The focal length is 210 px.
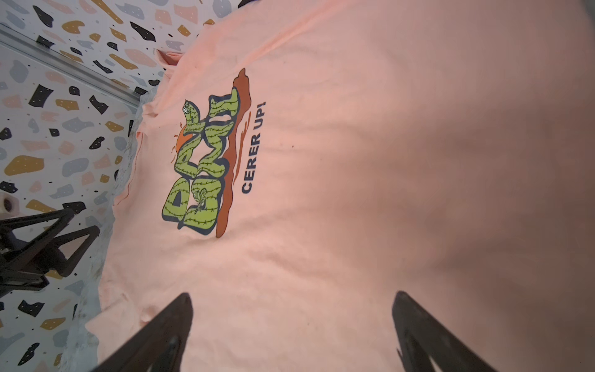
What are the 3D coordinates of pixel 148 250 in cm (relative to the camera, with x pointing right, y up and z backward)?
(-23.7, -10.1, -34.2)

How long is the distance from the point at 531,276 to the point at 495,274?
0.012 metres

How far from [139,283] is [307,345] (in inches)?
12.50

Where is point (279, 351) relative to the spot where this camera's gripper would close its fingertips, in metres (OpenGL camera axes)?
(-0.009, -0.070, -0.066)

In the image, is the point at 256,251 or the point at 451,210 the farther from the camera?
the point at 256,251

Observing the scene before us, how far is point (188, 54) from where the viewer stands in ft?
1.437

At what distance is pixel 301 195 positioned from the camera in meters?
0.183

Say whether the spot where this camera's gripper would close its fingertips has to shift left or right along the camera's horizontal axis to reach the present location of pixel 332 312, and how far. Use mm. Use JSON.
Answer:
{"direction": "right", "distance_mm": 28}

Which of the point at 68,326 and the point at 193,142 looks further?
the point at 68,326

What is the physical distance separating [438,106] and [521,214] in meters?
0.072

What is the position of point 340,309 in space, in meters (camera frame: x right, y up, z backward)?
(0.032, -0.080, -0.142)

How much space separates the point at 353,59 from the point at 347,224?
13.6cm

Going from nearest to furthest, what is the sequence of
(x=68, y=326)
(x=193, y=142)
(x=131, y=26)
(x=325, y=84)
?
1. (x=325, y=84)
2. (x=193, y=142)
3. (x=131, y=26)
4. (x=68, y=326)

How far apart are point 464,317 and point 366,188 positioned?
0.269 feet

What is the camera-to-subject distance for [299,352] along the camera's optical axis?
0.151 metres

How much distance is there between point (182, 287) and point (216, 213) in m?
0.097

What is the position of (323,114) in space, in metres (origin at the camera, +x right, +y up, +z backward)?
(0.028, 0.059, -0.190)

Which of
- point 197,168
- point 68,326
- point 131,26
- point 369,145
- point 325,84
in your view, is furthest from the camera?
point 68,326

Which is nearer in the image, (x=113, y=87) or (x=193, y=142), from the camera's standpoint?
(x=193, y=142)

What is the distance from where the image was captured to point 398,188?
0.455 feet

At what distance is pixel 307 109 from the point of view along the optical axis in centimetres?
20.4

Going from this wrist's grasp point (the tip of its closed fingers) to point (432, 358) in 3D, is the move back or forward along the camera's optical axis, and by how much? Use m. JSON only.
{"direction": "back", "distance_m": 0.025}

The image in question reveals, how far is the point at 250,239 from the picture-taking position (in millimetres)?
208

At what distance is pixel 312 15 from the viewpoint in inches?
9.22

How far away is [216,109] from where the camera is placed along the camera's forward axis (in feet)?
1.038

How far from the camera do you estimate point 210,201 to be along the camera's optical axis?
0.863 feet

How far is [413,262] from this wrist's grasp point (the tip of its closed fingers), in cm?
7.8
